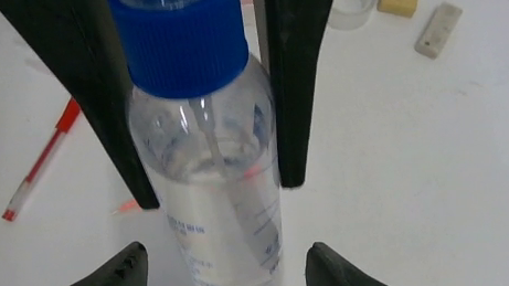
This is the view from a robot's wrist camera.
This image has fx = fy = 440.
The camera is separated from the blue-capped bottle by 3 inches.
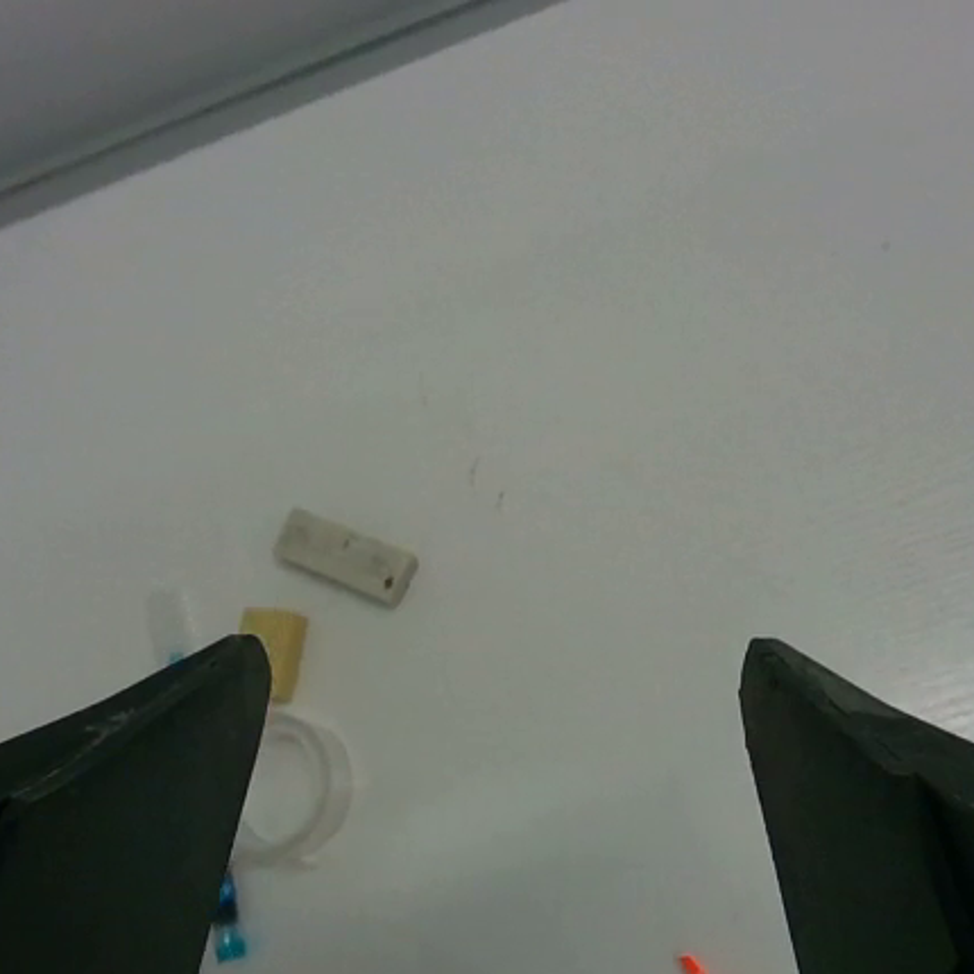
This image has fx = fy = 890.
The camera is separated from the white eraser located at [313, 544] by 13 inches.
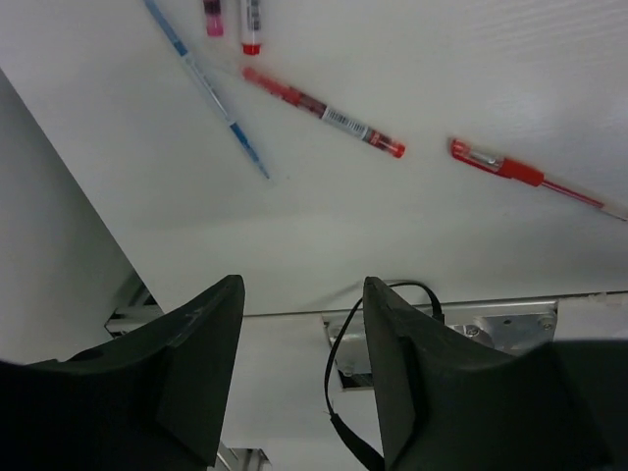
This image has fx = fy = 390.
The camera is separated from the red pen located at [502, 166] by 10 inches.
